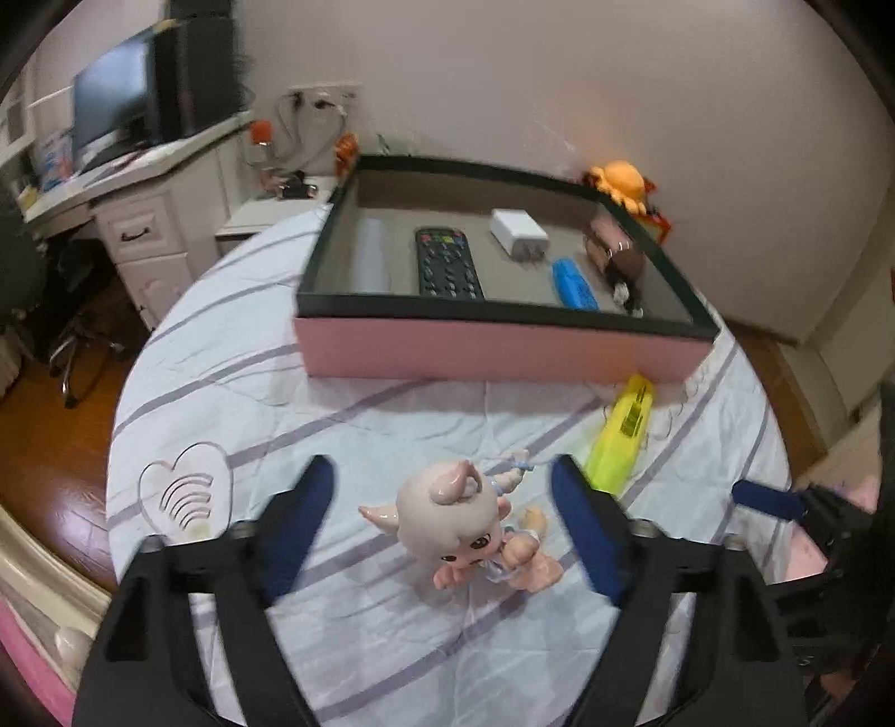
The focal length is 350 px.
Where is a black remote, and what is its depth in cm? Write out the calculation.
Location: (442, 248)
Edges: (417, 266), (473, 262)
Apparent size = √((473 - 417)² + (266 - 262)²) = 56 px
Actual size ≈ 4.2 cm
Depth = focal length × actual size / apparent size = 350 × 4.2 / 56 = 26.2 cm
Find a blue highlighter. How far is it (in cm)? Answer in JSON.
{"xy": [570, 283], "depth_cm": 25.3}
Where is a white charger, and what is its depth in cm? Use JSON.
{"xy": [520, 236], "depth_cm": 27.5}
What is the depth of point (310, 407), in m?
0.177
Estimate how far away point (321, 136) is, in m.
0.896
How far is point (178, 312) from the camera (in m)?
0.210
